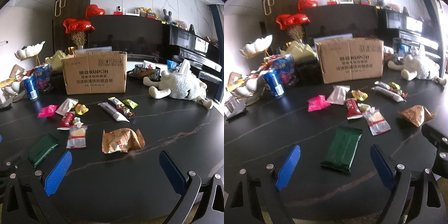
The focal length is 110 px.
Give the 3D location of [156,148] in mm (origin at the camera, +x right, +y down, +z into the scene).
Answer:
(94, 76, 199)

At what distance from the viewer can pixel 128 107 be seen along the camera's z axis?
326mm

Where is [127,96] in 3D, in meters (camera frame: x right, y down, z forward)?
(0.057, -0.057, 0.388)

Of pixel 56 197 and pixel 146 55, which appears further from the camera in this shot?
pixel 146 55

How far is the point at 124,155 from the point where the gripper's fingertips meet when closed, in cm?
7.8

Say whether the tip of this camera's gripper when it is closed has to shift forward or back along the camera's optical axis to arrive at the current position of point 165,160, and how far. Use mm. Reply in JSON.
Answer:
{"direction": "back", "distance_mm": 40}

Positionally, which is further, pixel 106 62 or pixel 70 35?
pixel 70 35

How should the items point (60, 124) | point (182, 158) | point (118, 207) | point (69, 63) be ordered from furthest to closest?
point (69, 63), point (60, 124), point (182, 158), point (118, 207)

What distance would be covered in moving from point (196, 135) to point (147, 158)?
172 mm

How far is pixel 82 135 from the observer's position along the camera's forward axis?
0.224m

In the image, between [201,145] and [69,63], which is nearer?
[201,145]

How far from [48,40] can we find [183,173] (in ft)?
11.246

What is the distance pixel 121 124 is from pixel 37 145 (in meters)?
0.215

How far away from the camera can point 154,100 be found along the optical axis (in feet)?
1.202

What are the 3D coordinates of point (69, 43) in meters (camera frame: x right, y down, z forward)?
(-0.739, -1.188, 1.450)

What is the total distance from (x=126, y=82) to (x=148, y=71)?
12.5 centimetres

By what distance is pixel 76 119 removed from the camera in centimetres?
26.9

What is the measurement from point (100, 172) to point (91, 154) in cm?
4.4

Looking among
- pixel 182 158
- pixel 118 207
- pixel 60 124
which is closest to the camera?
pixel 118 207

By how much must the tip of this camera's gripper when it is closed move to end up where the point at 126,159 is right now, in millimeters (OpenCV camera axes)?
(21, 44, 57)

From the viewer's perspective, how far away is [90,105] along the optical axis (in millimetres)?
338

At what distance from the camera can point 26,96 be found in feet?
1.467

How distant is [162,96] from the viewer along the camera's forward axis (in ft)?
1.202

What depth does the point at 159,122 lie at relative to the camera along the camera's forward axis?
26.8cm

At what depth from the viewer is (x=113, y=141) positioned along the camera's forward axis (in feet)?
0.587

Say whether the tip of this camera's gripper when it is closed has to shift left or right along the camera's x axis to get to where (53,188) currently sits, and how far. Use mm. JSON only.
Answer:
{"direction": "left", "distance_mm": 53}

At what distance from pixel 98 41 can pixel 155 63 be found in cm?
94.3
